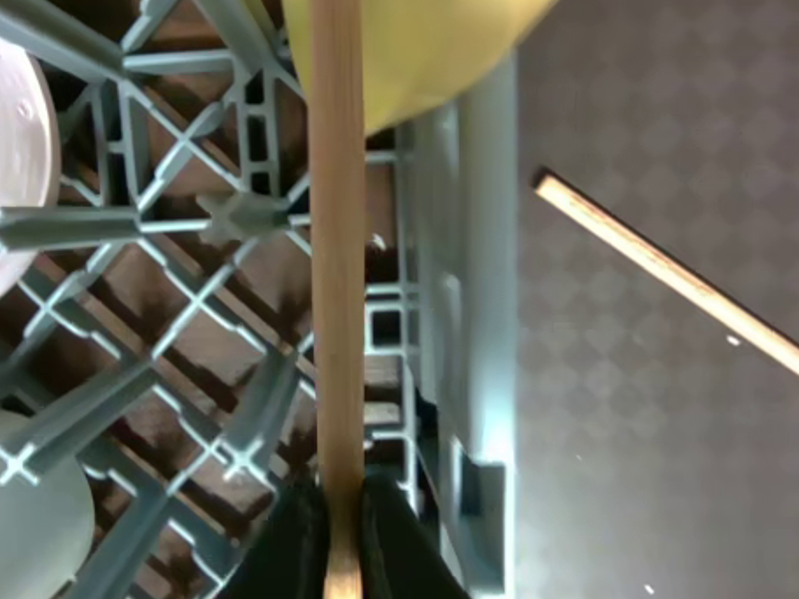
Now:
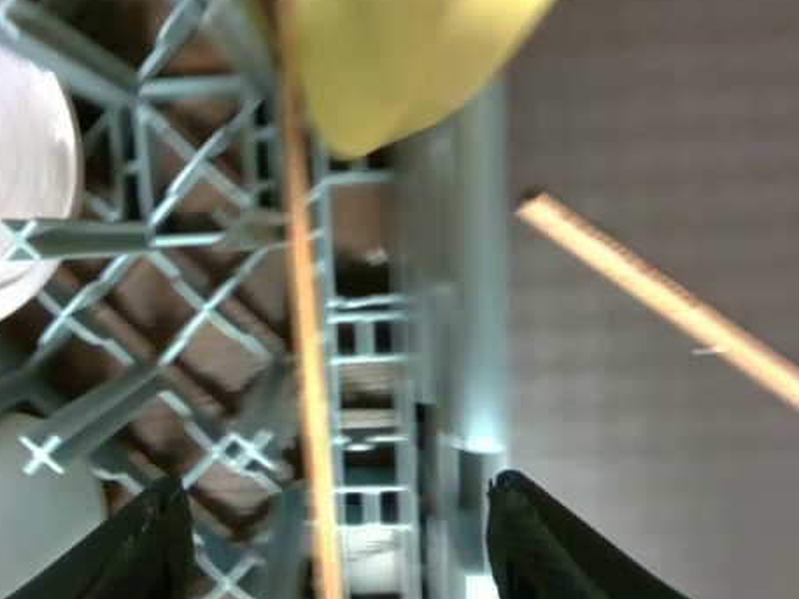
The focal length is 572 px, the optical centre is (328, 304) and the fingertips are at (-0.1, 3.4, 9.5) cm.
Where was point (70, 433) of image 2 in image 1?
[49, 441]
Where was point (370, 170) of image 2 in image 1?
[371, 150]
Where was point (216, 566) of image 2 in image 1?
[210, 566]
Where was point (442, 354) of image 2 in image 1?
[449, 352]
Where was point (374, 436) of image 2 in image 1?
[377, 432]
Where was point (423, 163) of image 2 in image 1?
[427, 145]
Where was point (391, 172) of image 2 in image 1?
[394, 154]
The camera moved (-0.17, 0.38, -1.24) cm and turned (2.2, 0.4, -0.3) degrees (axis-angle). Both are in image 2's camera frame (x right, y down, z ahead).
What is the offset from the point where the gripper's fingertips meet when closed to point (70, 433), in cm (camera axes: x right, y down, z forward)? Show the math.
Match in image 1: (49, 441)
Lens distortion: small
Corrected for the turn = (49, 441) rotated by (-2.2, -0.4, 0.3) degrees = (40, 463)
Shift in x = 40 - 70 = -30 px
Pixels from centre = 40 - 328 = -288 px
Depth = (focal length * move right - pixels from centre * move ahead) / shift = (572 * (-0.17) - (-288) * (-1.24)) / (-30) = (-97.24 - 357.12) / (-30) = -454.36 / (-30) = 15.1 cm
Right of the camera = (x - centre x) * depth / focal length = (70 - 328) * 15.1 / 572 = -6.8 cm
Down from the camera = (y - centre y) * depth / focal length = (433 - 304) * 15.1 / 572 = 3.4 cm
From the fingertips = (right, down, depth) - fingertips = (-6.8, 3.4, 15.1) - (-0.1, 3.4, 9.5) = (-6.7, 0.0, 5.6) cm
Between the fingers? no
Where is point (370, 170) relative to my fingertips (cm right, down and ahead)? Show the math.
Match in image 1: (371, 150)
Lens distortion: small
Corrected for the turn = (371, 150) rotated by (-2.2, -0.4, 0.3) degrees = (367, 174)
Shift in y = 174 - 170 = 4 px, too small to triangulate
Estimated depth ≈ 20.9 cm
Right of the camera = (x - centre x) * depth / focal length = (370 - 328) * 20.9 / 572 = 1.5 cm
Down from the camera = (y - centre y) * depth / focal length = (170 - 304) * 20.9 / 572 = -4.9 cm
From the fingertips = (right, down, depth) - fingertips = (1.5, -4.9, 20.9) - (-0.1, 3.4, 9.5) = (1.6, -8.3, 11.4) cm
Between the fingers? no
